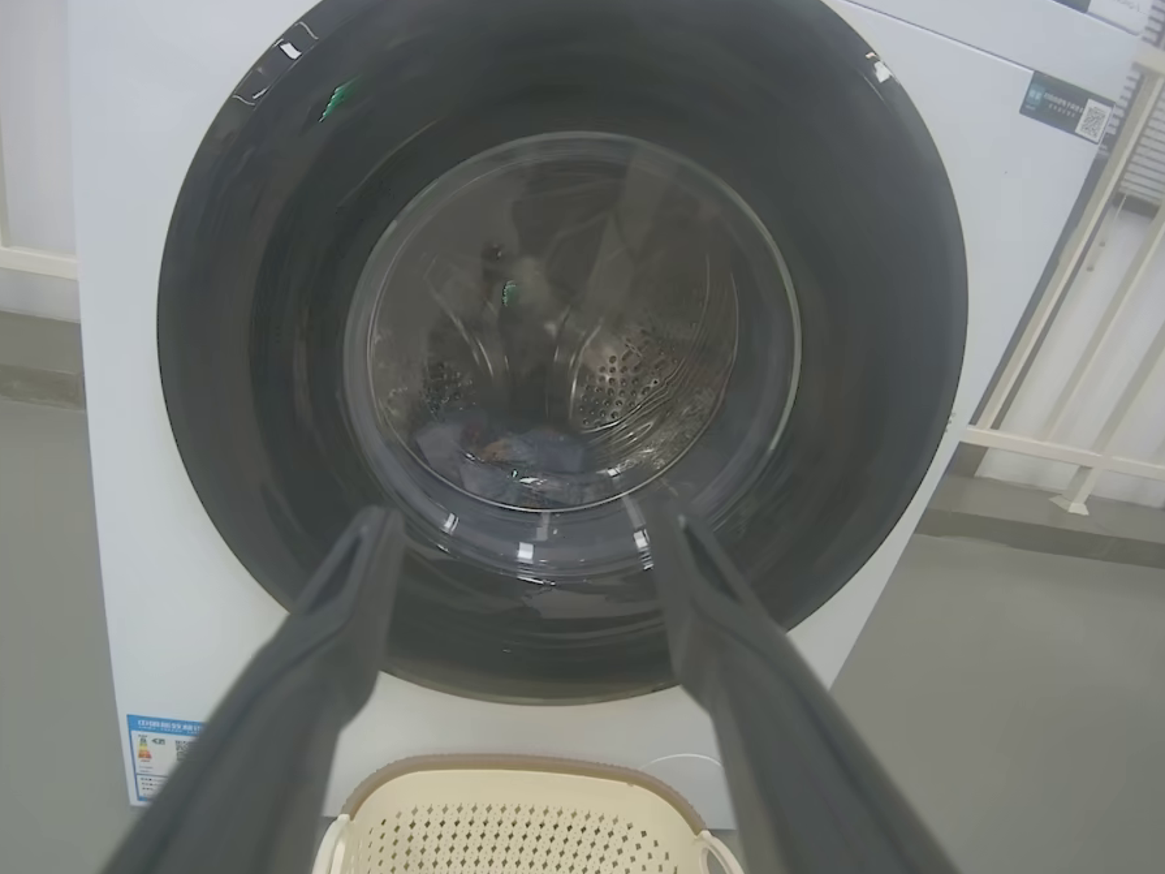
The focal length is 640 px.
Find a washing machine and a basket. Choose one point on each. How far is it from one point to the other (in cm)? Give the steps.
Washing machine: pixel (569, 227), depth ≈ 39.9 cm
Basket: pixel (453, 819), depth ≈ 55.4 cm
Offset across the image ≈ 47.6 cm
Depth offset = 55.4 − 39.9 = 15.5 cm
Straight-line distance = √(offset across the image² + depth offset²) = √(47.6² + 15.5²) = 50.1 cm
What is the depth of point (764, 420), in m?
0.448
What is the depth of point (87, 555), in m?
0.791
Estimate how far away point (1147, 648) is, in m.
1.196
